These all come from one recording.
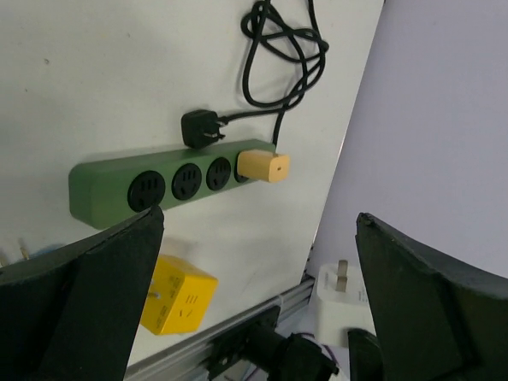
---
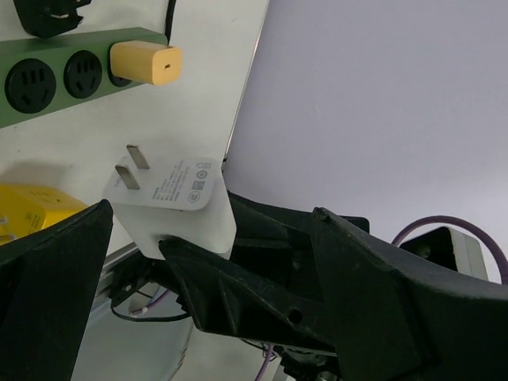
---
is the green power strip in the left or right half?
left

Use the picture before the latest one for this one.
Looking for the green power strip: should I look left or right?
left

